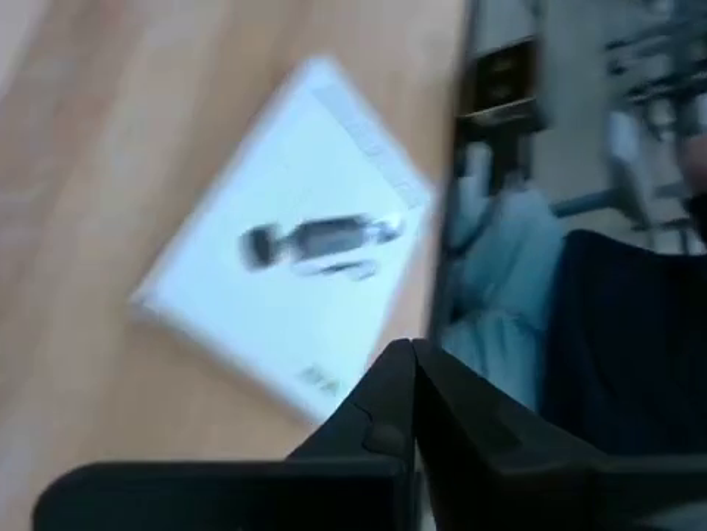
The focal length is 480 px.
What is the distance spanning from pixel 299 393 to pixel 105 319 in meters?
0.071

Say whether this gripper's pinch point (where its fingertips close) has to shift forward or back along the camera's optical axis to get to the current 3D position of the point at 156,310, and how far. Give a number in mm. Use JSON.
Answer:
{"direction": "forward", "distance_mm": 36}

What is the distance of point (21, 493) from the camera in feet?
0.395

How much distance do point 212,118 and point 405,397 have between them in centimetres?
13.1

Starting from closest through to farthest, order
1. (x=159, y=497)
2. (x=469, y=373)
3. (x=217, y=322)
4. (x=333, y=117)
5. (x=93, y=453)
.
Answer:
(x=159, y=497)
(x=469, y=373)
(x=93, y=453)
(x=217, y=322)
(x=333, y=117)

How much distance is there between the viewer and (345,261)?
199 millimetres

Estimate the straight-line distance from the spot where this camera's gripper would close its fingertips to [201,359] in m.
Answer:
0.080

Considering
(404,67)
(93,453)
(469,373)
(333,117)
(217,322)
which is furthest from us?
(404,67)

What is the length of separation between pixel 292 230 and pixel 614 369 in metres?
0.471

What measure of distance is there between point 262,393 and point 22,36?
12.9cm

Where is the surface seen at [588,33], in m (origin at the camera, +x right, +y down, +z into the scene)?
(1.530, -1.510, 3.062)

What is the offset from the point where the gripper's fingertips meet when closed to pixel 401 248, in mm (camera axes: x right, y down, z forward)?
(11, -28, 120)

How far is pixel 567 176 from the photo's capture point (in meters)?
2.603

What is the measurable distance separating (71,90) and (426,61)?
0.188 meters

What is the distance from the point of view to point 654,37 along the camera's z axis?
342.4 centimetres

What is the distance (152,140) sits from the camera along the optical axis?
0.500ft

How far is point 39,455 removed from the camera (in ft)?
0.406

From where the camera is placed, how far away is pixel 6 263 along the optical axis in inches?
4.82

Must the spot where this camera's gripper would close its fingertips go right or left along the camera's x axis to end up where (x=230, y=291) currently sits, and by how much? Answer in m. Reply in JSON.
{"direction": "left", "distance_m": 0.053}

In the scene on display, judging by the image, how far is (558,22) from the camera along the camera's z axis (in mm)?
2711

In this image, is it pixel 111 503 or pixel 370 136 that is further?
pixel 370 136

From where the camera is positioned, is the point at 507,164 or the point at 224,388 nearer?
the point at 224,388

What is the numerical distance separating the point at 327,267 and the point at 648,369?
454 mm

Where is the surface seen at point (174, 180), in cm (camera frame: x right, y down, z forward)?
(-5.8, -2.8, 15.6)

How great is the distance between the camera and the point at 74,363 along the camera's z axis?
0.431 feet

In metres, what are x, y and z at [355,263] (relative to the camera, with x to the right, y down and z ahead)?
(0.001, -0.001, 0.203)

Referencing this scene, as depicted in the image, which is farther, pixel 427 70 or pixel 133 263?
pixel 427 70
